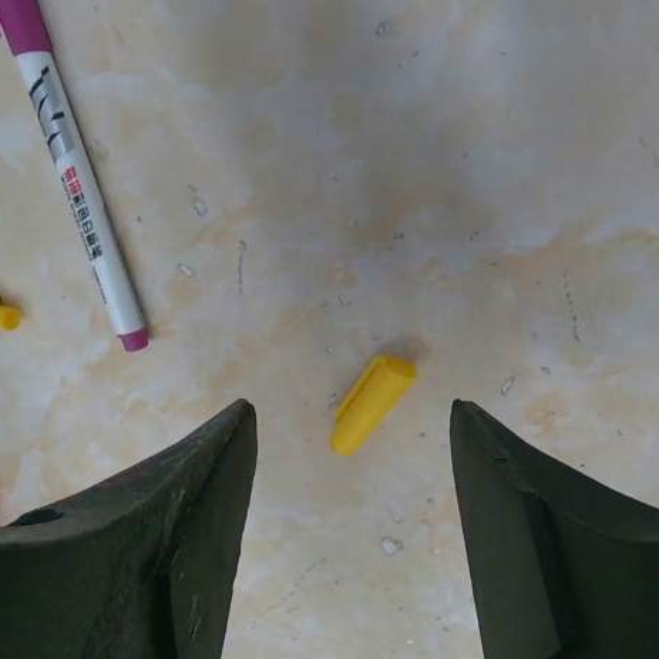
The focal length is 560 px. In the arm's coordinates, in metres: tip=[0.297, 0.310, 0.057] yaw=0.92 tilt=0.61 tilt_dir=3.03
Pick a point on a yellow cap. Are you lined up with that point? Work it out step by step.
Yellow cap: at (373, 404)
Going straight down, the gripper lands at: (390, 377)
Error right in the image ≈ -0.005 m
Error up in the image ≈ -0.011 m
Image right, in the arm's axes = (cos(yaw), sin(yaw)) = (cos(0.92), sin(0.92)) = (0.606, 0.796)
Image up, in the arm's axes = (-sin(yaw), cos(yaw)) = (-0.796, 0.606)
Move = error right × image right + error up × image up = -0.005 × (0.606, 0.796) + (-0.011) × (-0.796, 0.606) = (0.006, -0.011) m
Goal = tip + move = (0.297, 0.310) + (0.006, -0.011) = (0.303, 0.299) m
Length of the move = √(0.006² + (-0.011)²) = 0.013 m
Lined up (within 0.02 m)? 0.013 < 0.02, so yes
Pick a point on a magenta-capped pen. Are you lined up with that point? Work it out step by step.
Magenta-capped pen: at (69, 164)
Going straight down, the gripper lands at: (390, 377)
Error right in the image ≈ -0.107 m
Error up in the image ≈ 0.062 m
Image right, in the arm's axes = (cos(yaw), sin(yaw)) = (cos(0.92), sin(0.92)) = (0.606, 0.796)
Image up, in the arm's axes = (-sin(yaw), cos(yaw)) = (-0.796, 0.606)
Move = error right × image right + error up × image up = -0.107 × (0.606, 0.796) + 0.062 × (-0.796, 0.606) = (-0.114, -0.048) m
Goal = tip + move = (0.297, 0.310) + (-0.114, -0.048) = (0.183, 0.262) m
Length of the move = √((-0.114)² + (-0.048)²) = 0.124 m
Lined up (within 0.02 m)? 0.124 ≥ 0.02, so no
